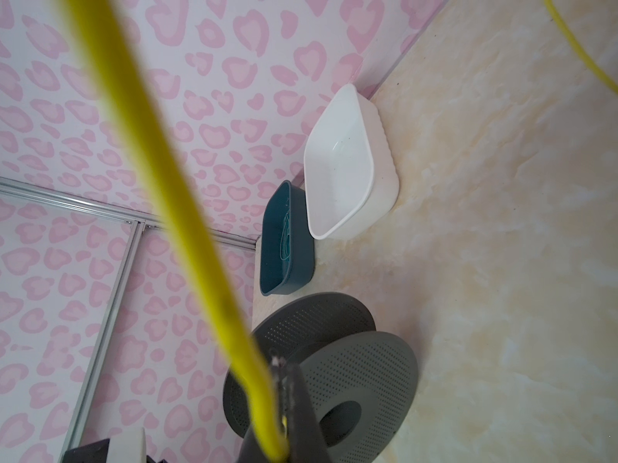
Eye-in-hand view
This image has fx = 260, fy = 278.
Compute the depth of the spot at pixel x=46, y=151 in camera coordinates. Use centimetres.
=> Around 59.0 centimetres.
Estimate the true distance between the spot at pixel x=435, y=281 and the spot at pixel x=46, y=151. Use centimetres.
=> Around 88.8 centimetres.
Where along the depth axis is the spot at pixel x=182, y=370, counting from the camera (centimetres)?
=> Around 71.5 centimetres.
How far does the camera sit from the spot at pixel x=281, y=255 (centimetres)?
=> Around 67.5 centimetres.
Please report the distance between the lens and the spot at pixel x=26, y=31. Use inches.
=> Around 15.7 inches.
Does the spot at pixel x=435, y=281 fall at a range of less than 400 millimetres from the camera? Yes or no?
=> Yes.
